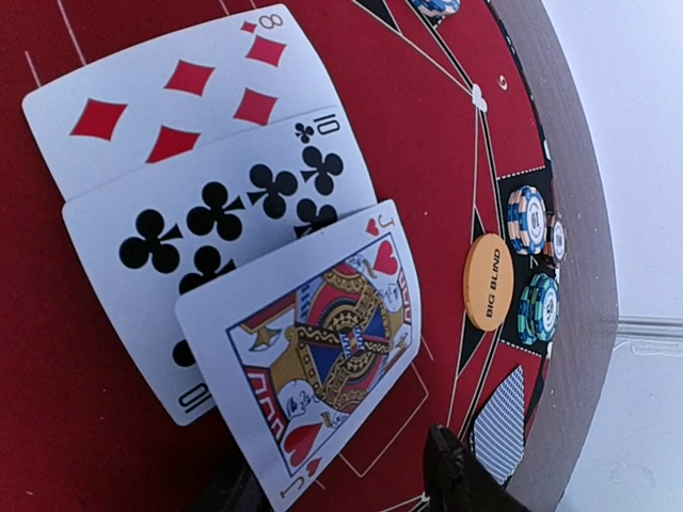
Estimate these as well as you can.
Depth of point (654,331) minus depth of point (392,59)?
~0.352 meters
Depth of point (606,21) from the viewer?
~0.295 meters
Find the distance between point (75,395) and point (349,499).
~0.102 meters
How far away does point (515,43) sit from the point where this was shot?
~0.231 meters
Does point (75,395) lie beyond 0.04 meters of the camera? Return a boolean.
true
which one closer to camera, point (349,499) or point (107,482)?
point (107,482)
